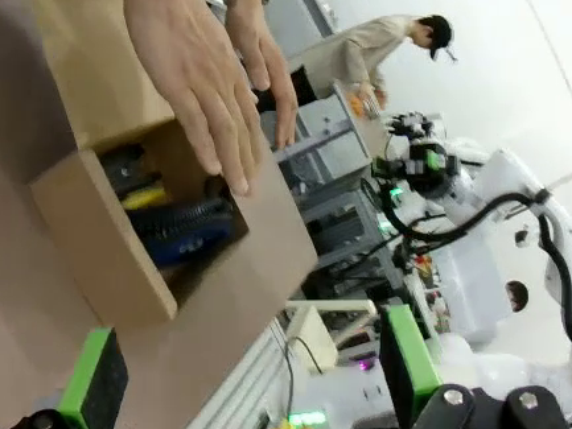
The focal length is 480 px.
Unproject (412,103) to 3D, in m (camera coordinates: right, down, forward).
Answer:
(1.142, -0.975, 4.102)

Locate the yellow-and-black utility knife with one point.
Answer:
[142, 194]

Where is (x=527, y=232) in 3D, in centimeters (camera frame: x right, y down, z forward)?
(154.0, 13.0, 278.9)

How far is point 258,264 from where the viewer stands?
2.728 feet

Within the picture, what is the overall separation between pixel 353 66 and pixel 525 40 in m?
2.158

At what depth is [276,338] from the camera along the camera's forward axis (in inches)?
42.21

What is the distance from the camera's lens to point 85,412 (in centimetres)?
10.4

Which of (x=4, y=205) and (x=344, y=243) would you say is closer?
(x=4, y=205)

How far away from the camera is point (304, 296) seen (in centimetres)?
281.2

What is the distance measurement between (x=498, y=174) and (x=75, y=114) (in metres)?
0.728

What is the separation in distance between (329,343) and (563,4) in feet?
12.135

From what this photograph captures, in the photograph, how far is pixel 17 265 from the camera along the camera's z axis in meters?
0.391

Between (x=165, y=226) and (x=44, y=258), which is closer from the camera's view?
(x=44, y=258)

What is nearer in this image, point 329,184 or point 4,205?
point 4,205

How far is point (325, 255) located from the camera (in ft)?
8.839

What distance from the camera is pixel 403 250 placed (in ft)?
8.586

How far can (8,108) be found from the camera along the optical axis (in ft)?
1.435

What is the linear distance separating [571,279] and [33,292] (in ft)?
2.742
